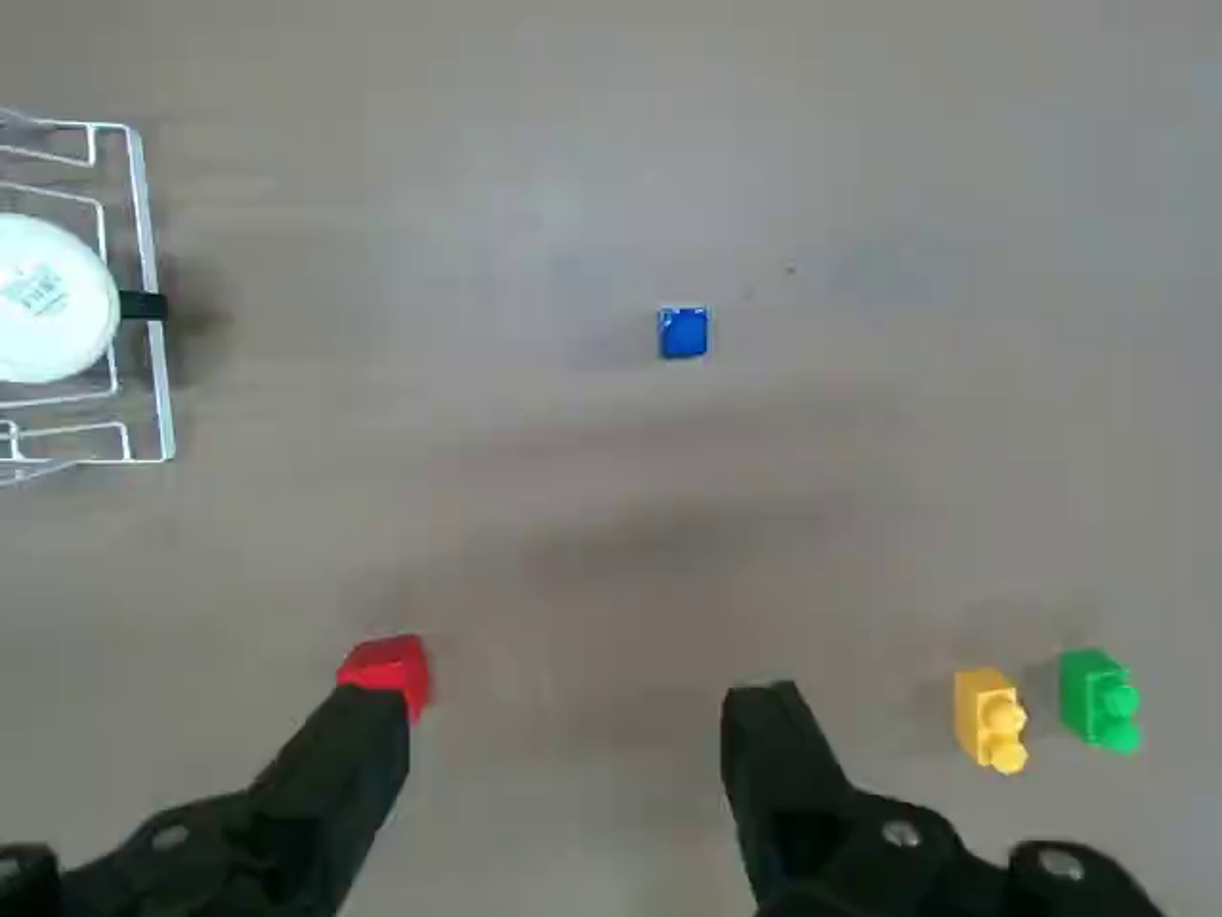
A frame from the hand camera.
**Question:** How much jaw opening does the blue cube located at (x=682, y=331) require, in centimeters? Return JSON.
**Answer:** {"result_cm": 3.5}

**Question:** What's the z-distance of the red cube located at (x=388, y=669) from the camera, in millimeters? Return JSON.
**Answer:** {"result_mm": 521}

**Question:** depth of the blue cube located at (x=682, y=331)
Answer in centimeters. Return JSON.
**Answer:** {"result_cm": 49.5}

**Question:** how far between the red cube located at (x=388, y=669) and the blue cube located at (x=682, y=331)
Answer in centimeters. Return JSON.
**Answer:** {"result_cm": 31.3}

